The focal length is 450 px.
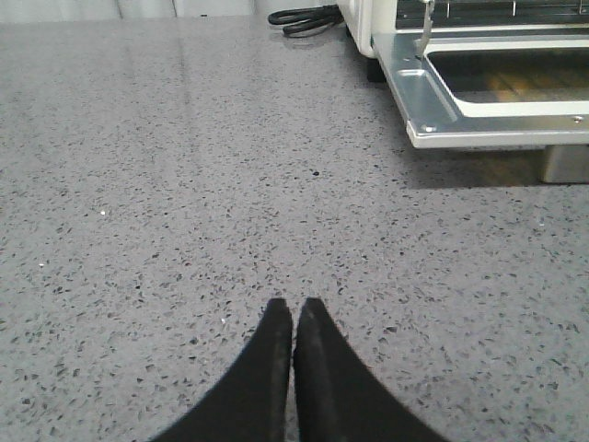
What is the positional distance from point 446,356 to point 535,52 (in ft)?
0.88

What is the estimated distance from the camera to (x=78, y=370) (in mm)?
162

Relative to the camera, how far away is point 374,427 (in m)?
0.06

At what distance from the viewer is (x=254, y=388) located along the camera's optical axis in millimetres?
74

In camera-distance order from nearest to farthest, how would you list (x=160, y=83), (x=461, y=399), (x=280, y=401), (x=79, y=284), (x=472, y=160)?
(x=280, y=401) < (x=461, y=399) < (x=79, y=284) < (x=472, y=160) < (x=160, y=83)

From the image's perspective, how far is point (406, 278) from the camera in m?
0.19

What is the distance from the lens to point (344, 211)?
0.23 meters

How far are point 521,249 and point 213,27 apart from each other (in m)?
0.47

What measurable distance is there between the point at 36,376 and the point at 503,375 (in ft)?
0.53

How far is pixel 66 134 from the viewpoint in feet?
1.06

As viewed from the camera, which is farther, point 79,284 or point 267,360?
point 79,284

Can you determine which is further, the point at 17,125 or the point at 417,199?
the point at 17,125

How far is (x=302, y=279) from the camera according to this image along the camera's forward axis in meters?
0.20

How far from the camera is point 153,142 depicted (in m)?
0.31

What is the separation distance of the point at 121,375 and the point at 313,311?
3.67 inches

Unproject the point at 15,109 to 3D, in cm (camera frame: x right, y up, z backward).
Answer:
(-22.2, 7.4, -36.4)

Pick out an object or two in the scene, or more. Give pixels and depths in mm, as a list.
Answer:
- oven door [487,97]: 347 mm

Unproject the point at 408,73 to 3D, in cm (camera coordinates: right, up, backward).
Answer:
(7.2, 8.3, -29.2)
